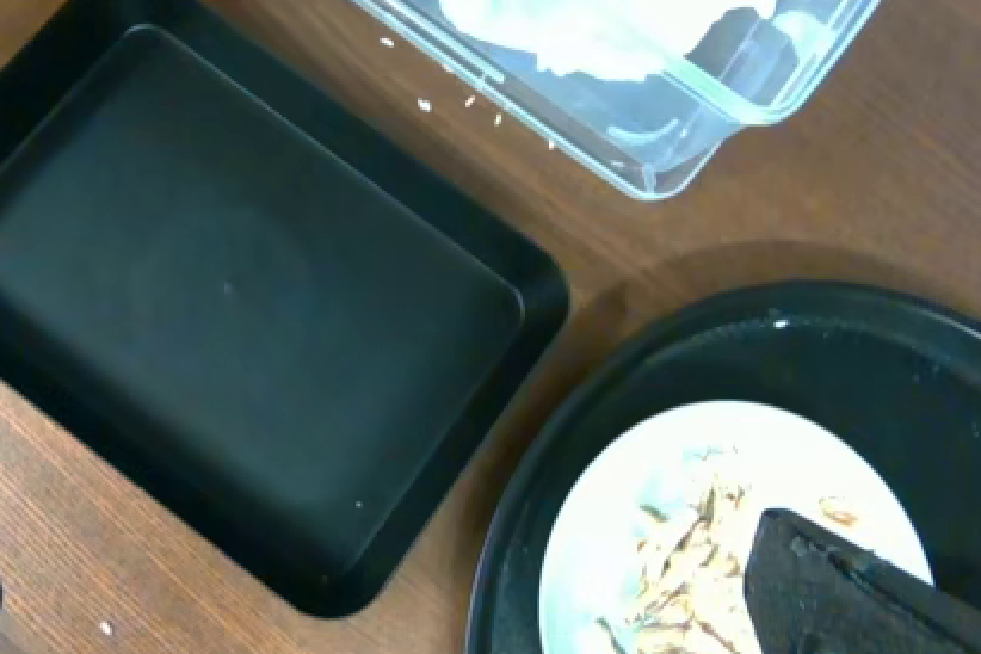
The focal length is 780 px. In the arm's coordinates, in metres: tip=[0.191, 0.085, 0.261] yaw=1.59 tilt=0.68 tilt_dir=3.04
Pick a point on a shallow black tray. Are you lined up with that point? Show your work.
Shallow black tray: pixel (263, 311)
Where the gripper would land if lowered vertically: (321, 482)
Offset right in the image ≈ -0.030 m
Offset up in the image ≈ 0.080 m
Image right, in the arm's axes = (cos(yaw), sin(yaw)) = (cos(1.59), sin(1.59)) = (-0.019, 1.000)
Image up, in the arm's axes = (-sin(yaw), cos(yaw)) = (-1.000, -0.019)
Move = offset right × image right + offset up × image up = -0.030 × (-0.019, 1.000) + 0.080 × (-1.000, -0.019) = (-0.079, -0.032) m
Target = tip + move = (0.191, 0.085) + (-0.079, -0.032) = (0.112, 0.053) m
Length of the move = √((-0.079)² + (-0.032)²) = 0.085 m
Lined up (within 0.02 m)? 0.085 ≥ 0.02, so no
